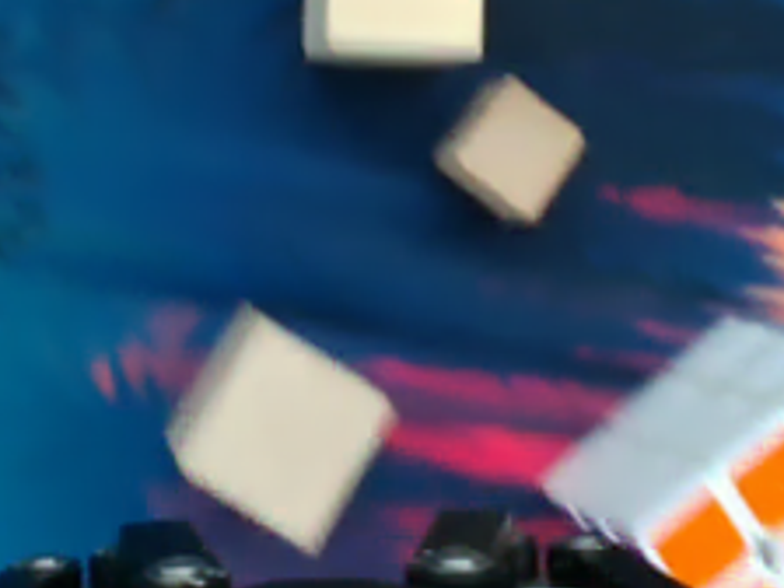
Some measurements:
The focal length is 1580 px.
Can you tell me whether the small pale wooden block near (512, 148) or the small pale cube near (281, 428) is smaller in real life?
small pale wooden block
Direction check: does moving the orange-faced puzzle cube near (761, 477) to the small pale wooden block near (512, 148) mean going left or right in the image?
left
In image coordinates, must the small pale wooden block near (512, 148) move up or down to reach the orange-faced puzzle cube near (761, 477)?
down
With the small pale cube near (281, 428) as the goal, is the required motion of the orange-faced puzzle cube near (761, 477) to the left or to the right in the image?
left
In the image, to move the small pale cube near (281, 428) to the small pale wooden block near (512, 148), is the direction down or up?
up
